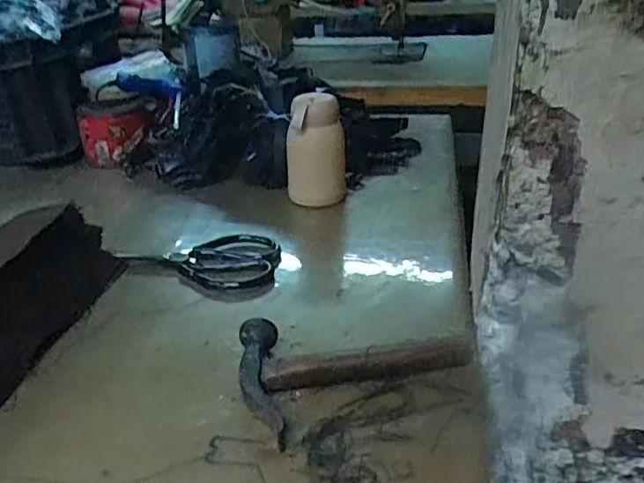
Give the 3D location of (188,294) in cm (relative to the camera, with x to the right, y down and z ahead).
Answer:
(-13.6, 5.4, 60.3)

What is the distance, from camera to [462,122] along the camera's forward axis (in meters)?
1.314

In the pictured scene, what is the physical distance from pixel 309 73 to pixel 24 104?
45.4 cm

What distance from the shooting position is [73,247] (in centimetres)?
59.0

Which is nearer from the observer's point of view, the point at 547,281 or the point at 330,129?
the point at 547,281

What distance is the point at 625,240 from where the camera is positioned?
1.264 feet

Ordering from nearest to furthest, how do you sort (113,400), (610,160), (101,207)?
(610,160) < (113,400) < (101,207)

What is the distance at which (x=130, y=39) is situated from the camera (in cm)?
142.0

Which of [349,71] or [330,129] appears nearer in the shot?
[330,129]

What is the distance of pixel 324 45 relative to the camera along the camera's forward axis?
4.798ft

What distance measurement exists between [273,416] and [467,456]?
142mm

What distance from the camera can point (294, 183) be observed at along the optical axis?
0.802 meters

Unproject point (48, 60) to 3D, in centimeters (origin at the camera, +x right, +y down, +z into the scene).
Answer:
(-41.1, -27.2, 89.3)

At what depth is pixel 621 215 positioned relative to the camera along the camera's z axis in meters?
0.379

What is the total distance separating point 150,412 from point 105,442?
0.138 feet

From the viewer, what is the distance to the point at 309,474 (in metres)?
0.404

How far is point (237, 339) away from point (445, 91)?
758 mm

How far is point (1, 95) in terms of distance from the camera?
902mm

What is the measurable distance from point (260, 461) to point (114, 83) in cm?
75.5

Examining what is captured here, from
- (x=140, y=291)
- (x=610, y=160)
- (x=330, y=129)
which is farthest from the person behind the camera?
(x=330, y=129)

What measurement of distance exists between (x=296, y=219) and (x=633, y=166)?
0.498 meters

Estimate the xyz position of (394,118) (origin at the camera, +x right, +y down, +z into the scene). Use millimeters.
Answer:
(125, -213, 1030)
